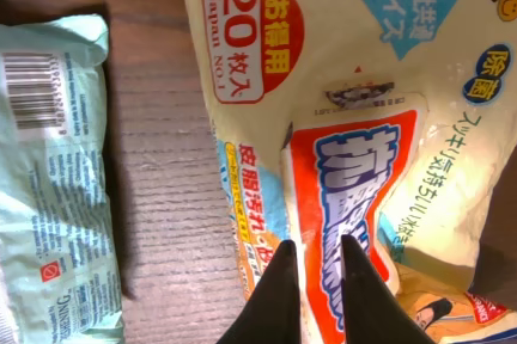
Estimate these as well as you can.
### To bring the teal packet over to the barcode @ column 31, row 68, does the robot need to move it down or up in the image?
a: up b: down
a

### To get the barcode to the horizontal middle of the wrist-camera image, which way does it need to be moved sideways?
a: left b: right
b

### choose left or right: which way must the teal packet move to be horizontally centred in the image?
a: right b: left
a

